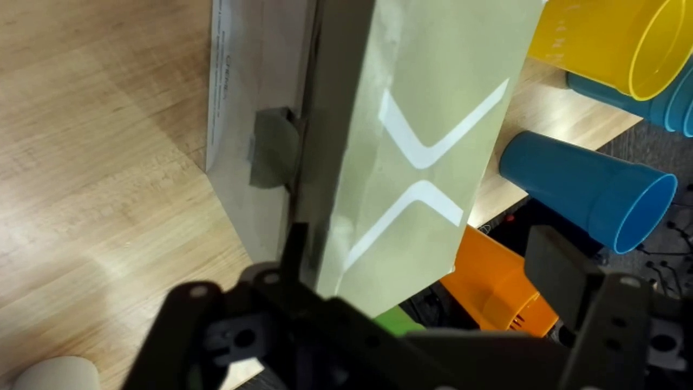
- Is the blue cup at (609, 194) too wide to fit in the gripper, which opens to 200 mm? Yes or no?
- No
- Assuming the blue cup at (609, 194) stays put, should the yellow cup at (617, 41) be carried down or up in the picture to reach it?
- Down
